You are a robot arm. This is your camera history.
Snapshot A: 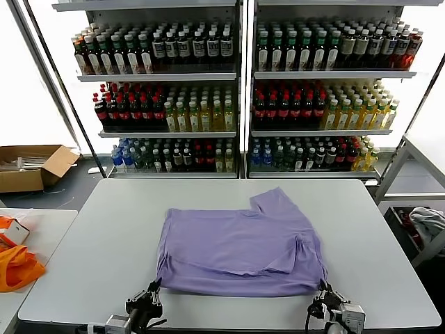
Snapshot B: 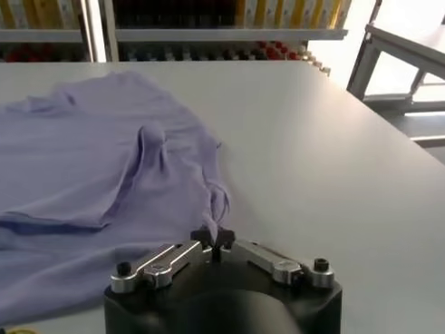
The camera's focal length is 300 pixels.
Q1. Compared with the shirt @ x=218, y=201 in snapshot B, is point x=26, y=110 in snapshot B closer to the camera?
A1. No.

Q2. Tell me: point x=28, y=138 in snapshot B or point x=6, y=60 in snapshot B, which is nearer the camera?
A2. Point x=28, y=138 in snapshot B.

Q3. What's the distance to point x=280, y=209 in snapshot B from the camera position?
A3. 12 inches.

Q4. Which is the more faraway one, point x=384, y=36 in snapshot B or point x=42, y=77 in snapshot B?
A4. Point x=384, y=36 in snapshot B.

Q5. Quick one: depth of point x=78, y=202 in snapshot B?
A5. 11 inches.

